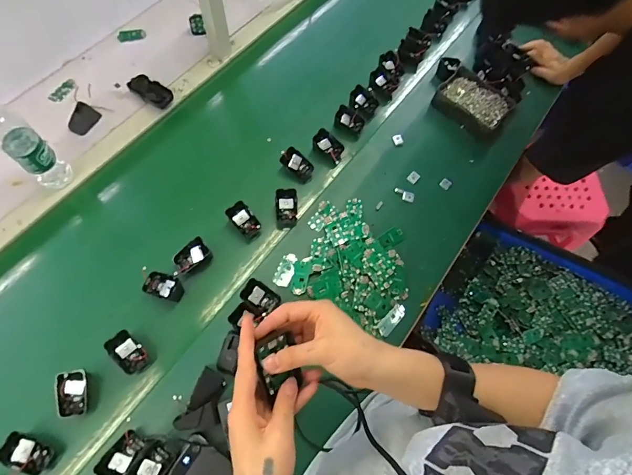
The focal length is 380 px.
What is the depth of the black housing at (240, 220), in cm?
75.0
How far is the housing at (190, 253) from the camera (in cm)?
71.4
